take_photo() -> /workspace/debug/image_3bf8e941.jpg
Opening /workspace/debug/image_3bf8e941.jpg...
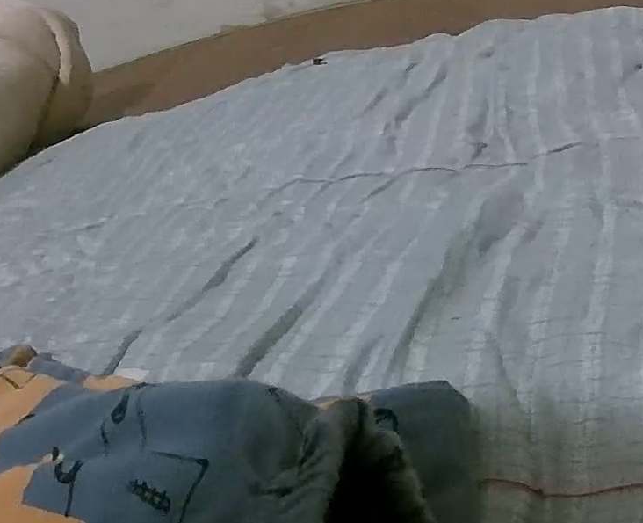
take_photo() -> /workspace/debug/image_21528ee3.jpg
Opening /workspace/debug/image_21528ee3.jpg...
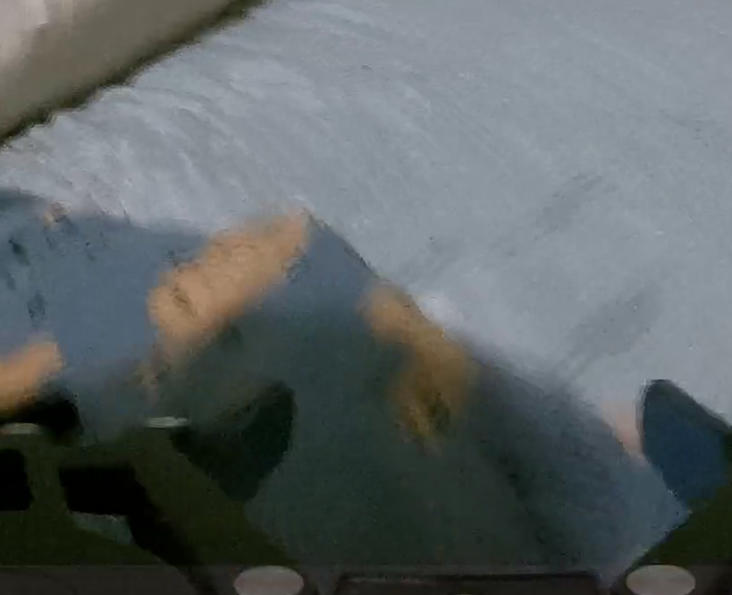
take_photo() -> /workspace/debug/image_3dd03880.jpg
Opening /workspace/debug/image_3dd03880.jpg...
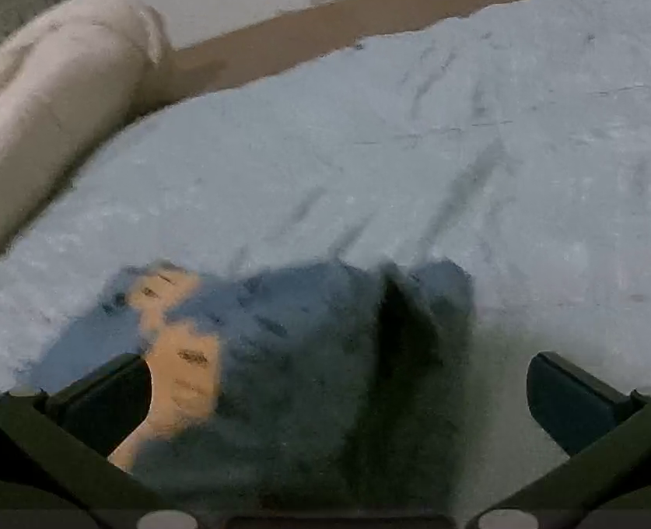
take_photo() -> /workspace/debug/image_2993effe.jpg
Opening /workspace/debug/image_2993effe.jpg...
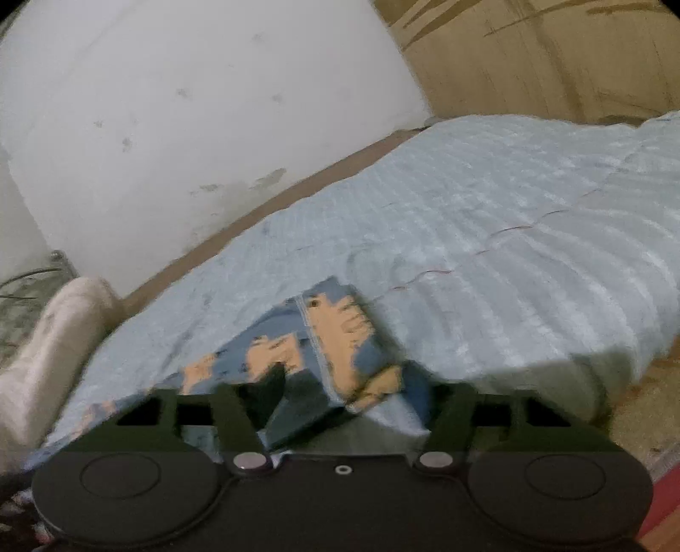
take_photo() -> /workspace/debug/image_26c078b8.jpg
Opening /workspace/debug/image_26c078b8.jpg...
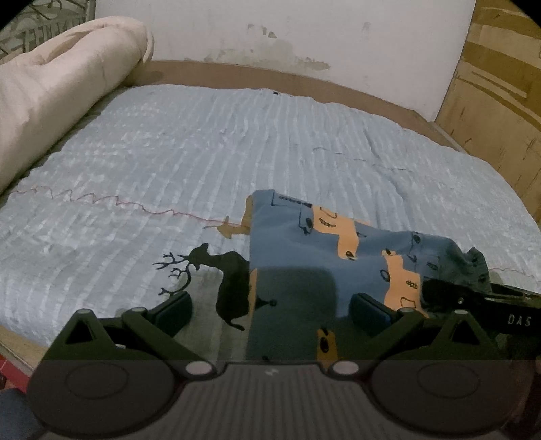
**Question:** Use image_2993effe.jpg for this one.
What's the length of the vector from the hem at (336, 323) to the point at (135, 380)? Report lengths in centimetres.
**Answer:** 36.4 centimetres

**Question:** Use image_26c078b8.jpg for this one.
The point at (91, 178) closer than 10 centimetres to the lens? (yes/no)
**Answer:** no

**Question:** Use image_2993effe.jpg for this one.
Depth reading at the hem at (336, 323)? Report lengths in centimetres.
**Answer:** 19.2 centimetres

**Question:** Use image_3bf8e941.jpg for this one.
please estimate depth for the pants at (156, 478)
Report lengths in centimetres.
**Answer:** 14.5 centimetres

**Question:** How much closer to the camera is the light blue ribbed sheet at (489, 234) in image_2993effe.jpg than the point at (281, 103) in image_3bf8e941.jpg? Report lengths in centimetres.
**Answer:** 32.7 centimetres

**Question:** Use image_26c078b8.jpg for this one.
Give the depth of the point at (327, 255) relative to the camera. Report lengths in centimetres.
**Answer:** 17.5 centimetres

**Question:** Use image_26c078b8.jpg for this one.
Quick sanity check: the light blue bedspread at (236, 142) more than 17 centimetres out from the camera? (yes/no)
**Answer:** yes

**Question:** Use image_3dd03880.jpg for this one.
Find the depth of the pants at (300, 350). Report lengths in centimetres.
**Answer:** 21.7 centimetres

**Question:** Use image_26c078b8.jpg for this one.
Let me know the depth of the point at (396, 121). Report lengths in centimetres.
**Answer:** 89.1 centimetres

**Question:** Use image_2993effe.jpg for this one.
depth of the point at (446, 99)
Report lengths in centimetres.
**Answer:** 104.1 centimetres

